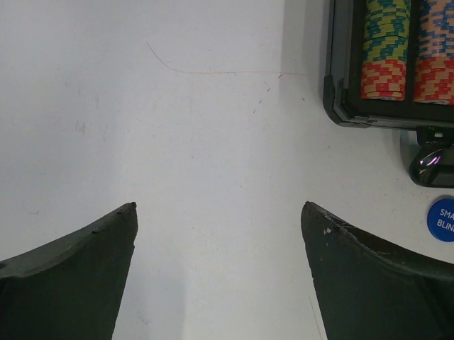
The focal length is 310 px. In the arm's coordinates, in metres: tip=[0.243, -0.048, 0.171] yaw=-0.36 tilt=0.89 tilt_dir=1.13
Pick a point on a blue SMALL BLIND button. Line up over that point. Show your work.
Blue SMALL BLIND button: at (447, 219)
Going straight down, the gripper lands at: (204, 190)
Gap right in the picture ≈ 0.275 m
Gap up in the picture ≈ -0.035 m
Picture right, in the arm's axes = (cos(yaw), sin(yaw)) = (cos(-0.36), sin(-0.36)) = (0.936, -0.352)
Picture up, in the arm's axes = (-sin(yaw), cos(yaw)) = (0.352, 0.936)
Move = gap right × picture right + gap up × picture up = 0.275 × (0.936, -0.352) + (-0.035) × (0.352, 0.936) = (0.245, -0.130) m
Target = tip + move = (0.243, -0.048) + (0.245, -0.130) = (0.488, -0.178) m
Distance to move = √(0.245² + (-0.130)²) = 0.277 m
Lined up before the move (within 0.02 m)? 0.277 ≥ 0.02, so no
